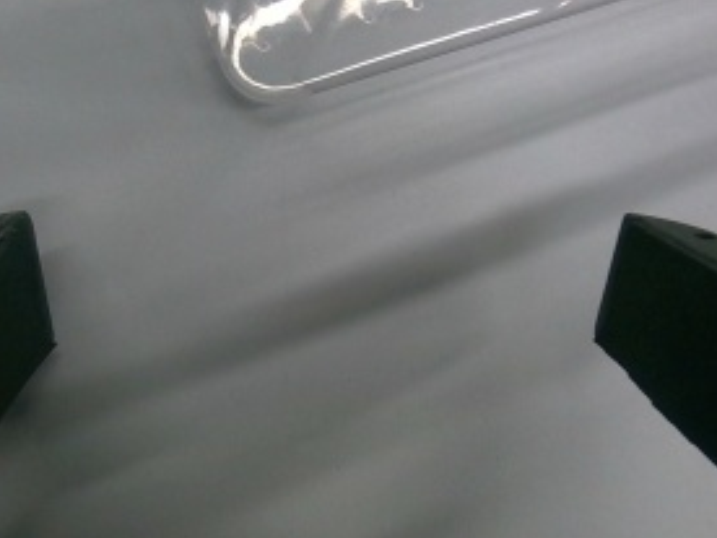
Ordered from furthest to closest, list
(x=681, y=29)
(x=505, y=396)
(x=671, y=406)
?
(x=681, y=29), (x=505, y=396), (x=671, y=406)

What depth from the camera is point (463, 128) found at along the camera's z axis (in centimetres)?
11.1

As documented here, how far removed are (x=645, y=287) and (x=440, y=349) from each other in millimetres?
35

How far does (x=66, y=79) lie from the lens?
8.8cm

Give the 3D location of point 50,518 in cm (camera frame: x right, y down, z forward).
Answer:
(-4.8, 3.9, 8.2)

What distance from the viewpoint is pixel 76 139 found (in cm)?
8.7

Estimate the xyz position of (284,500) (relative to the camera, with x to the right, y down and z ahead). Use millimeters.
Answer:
(-13, 39, 94)

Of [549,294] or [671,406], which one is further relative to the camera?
[549,294]

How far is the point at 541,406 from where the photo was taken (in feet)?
0.368

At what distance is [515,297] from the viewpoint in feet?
0.368

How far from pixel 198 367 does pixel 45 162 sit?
0.137 ft

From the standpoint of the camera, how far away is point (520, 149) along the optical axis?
0.115 m

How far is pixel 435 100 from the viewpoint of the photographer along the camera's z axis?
0.360ft

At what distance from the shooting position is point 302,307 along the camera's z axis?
0.322 feet

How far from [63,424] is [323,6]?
0.281 ft

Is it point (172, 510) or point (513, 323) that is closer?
point (172, 510)

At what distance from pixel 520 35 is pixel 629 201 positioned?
41mm

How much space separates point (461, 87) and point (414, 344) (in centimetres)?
5.1

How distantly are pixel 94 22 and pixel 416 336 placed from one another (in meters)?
0.078

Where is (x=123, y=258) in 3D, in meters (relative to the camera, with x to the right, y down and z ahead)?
(-0.039, -0.002, 0.089)

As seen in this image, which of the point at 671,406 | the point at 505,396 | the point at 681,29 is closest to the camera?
the point at 671,406

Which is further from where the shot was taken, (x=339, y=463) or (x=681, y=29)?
(x=681, y=29)

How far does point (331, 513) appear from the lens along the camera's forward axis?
9.7 cm
